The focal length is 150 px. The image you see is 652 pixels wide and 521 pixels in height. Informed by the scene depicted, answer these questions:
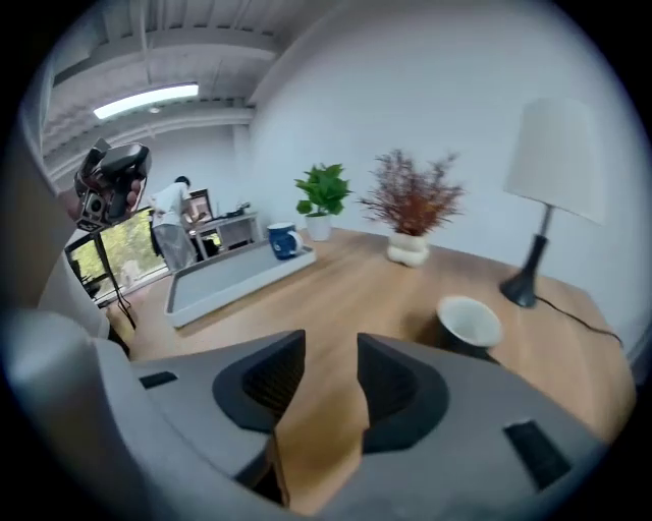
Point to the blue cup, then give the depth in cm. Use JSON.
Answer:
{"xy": [283, 239], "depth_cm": 38.2}

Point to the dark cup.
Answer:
[468,324]

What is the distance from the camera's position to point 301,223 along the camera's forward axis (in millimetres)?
1928

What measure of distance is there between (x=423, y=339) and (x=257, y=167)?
9.790ft

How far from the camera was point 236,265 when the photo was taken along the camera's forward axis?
0.425 metres

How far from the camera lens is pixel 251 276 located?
0.362 meters

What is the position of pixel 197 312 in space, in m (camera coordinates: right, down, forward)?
(-0.247, 0.104, 0.234)

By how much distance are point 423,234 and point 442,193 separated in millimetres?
98

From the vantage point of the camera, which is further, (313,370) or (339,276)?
(339,276)

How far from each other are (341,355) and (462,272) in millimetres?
347

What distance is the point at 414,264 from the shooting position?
339 mm

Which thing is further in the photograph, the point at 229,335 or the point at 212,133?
the point at 212,133

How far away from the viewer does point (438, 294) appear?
251 mm

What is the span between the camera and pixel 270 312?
25.6cm

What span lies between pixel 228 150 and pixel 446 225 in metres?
3.673

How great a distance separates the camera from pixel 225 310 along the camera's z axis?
261mm

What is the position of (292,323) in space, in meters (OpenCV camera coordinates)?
(-0.053, 0.103, 0.232)

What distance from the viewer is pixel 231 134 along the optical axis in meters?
2.262

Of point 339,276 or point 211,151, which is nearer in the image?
point 339,276
